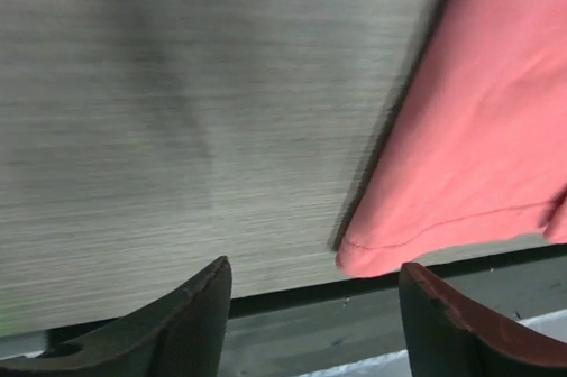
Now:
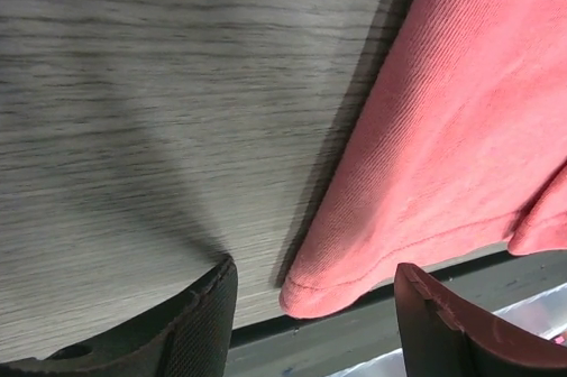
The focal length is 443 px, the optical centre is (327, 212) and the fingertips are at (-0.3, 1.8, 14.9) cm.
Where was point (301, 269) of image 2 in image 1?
[355, 229]
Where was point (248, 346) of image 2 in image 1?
[305, 308]
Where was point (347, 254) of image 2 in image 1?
[394, 218]
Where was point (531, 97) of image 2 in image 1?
[553, 88]
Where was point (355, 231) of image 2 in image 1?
[401, 198]
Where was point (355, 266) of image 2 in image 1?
[401, 231]
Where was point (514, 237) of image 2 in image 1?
[549, 227]
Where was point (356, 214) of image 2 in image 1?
[400, 178]
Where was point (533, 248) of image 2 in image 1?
out of view
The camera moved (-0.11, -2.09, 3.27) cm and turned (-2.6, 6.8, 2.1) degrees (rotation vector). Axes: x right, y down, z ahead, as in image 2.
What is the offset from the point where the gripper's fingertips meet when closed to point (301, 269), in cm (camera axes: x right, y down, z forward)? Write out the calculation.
In image 1: (355, 229)
Lens distortion: small
Corrected for the turn = (355, 229) rotated by (2.6, -6.8, -2.1) degrees = (303, 209)
Shift in y = 209 − 269 = -60 px
Pixels from centre = 209 − 212 = -3 px
Depth = (focal length × move down − pixels from centre × move ahead) / shift = (443 × (-2.09) − (-3) × 3.27) / (-60) = (-925.87 − (-9.81)) / (-60) = -916.06 / (-60) = 15.3 cm
Right of the camera = (x − centre x) × depth / focal length = (301 − 327) × 15.3 / 443 = -0.9 cm
Down from the camera = (y − centre y) × depth / focal length = (269 − 212) × 15.3 / 443 = 2.0 cm
Offset = (right, down, depth) − fingertips = (-0.9, 2.0, 15.3) − (-0.3, 1.8, 14.9) = (-0.6, 0.2, 0.4) cm
Between the fingers? yes
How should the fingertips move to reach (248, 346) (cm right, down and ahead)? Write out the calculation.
In image 1: (305, 308)
Lens distortion: small
Corrected for the turn = (305, 308) rotated by (2.6, -6.8, -2.1) degrees = (255, 290)
Shift in y = 290 − 346 = -56 px
Pixels from centre = 290 − 212 = 78 px
Depth = (focal length × move down − pixels from centre × move ahead) / shift = (443 × (-2.09) − 78 × 3.27) / (-56) = (-925.87 − 255.06) / (-56) = -1180.93 / (-56) = 21.1 cm
Right of the camera = (x − centre x) × depth / focal length = (248 − 327) × 21.1 / 443 = -3.8 cm
Down from the camera = (y − centre y) × depth / focal length = (346 − 212) × 21.1 / 443 = 6.4 cm
Offset = (right, down, depth) − fingertips = (-3.8, 6.4, 21.1) − (-0.3, 1.8, 14.9) = (-3.5, 4.6, 6.2) cm
Between the fingers? no
